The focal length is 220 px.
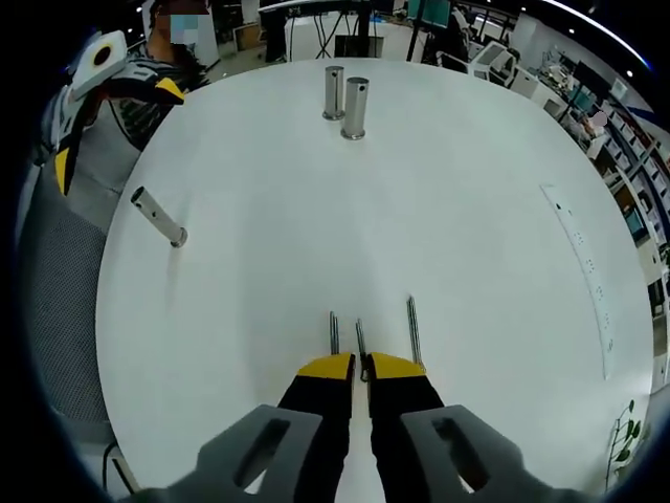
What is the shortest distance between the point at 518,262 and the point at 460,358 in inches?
4.13

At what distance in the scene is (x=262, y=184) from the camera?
17.3cm

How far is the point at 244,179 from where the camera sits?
6.91 inches

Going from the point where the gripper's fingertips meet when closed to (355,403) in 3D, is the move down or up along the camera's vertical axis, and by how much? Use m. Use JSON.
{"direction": "down", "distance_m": 0.024}

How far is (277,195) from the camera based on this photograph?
16.8 cm

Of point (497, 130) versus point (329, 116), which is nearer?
point (329, 116)

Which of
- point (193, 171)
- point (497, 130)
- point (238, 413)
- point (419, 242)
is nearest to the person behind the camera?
point (238, 413)

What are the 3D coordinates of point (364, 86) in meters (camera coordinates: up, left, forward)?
(0.147, -0.013, 0.151)

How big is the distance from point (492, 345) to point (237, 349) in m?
0.173

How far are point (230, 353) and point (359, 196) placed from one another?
0.485 feet

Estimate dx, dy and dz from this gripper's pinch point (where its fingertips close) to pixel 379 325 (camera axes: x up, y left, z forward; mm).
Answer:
(19, -14, 5)

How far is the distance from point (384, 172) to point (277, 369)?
0.175m

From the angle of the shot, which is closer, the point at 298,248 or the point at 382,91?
the point at 298,248

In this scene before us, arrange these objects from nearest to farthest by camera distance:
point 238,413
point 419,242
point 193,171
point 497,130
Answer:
point 238,413 → point 419,242 → point 193,171 → point 497,130

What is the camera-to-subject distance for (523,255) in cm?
15.9

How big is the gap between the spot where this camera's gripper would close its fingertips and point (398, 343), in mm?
27

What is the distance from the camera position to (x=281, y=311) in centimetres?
13.1

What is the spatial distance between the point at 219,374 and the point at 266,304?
5.9 cm

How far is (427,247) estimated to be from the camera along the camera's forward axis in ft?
0.510

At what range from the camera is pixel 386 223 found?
6.37 inches

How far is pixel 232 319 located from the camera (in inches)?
4.95

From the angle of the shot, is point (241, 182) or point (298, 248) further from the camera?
point (241, 182)

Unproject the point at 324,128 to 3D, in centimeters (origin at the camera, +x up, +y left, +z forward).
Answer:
(13.9, 2.8, 21.2)

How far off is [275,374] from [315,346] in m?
0.031

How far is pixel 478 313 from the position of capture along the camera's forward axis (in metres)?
0.136

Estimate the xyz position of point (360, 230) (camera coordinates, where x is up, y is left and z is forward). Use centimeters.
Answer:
(1.9, -0.8, 15.8)

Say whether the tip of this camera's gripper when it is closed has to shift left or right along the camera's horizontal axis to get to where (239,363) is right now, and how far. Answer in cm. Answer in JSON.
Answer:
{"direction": "left", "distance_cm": 7.3}
